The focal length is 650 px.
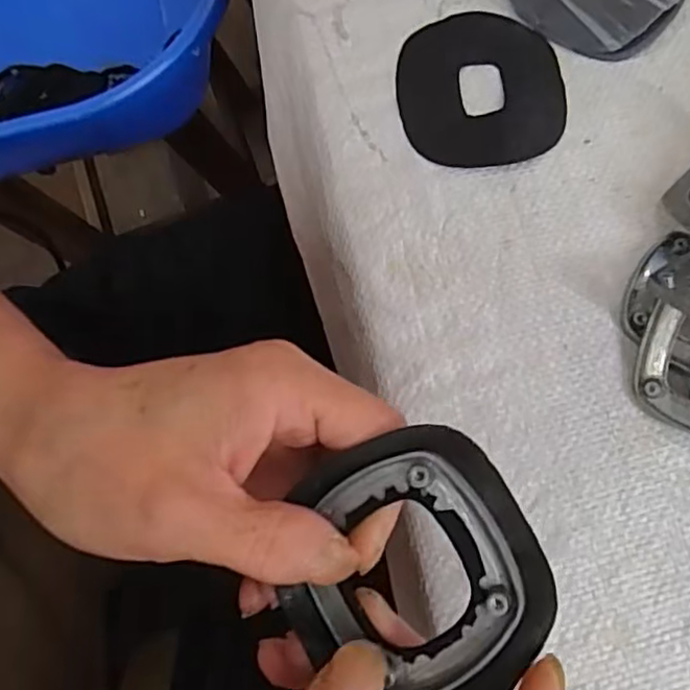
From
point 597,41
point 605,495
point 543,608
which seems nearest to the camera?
point 543,608

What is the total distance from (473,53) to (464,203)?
7.7 centimetres

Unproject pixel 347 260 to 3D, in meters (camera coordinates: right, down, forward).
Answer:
(0.004, -0.038, 0.287)

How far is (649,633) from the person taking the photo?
0.229 meters

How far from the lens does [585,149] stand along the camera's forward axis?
0.276 m

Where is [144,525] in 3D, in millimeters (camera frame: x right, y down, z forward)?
(-47, 44, 178)

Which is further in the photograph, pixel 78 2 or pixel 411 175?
pixel 78 2

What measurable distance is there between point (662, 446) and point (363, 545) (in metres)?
0.130

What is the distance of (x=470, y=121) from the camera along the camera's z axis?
0.285 m

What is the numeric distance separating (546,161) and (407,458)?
161 mm

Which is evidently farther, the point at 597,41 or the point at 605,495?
the point at 597,41

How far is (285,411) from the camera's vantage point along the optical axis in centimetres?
19.0

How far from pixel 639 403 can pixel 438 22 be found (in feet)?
0.662

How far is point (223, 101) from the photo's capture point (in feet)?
3.528

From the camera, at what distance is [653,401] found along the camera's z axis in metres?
0.241

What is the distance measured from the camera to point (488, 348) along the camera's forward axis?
0.262 m

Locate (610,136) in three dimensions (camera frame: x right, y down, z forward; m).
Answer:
(0.123, -0.097, 0.276)

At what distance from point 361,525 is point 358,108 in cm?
19.2

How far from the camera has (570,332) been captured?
259mm

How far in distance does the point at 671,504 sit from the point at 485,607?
10.5 cm

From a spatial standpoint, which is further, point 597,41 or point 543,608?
point 597,41

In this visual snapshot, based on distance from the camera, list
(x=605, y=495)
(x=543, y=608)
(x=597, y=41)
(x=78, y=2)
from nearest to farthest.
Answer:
(x=543, y=608), (x=605, y=495), (x=597, y=41), (x=78, y=2)

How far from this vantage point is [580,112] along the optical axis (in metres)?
0.280
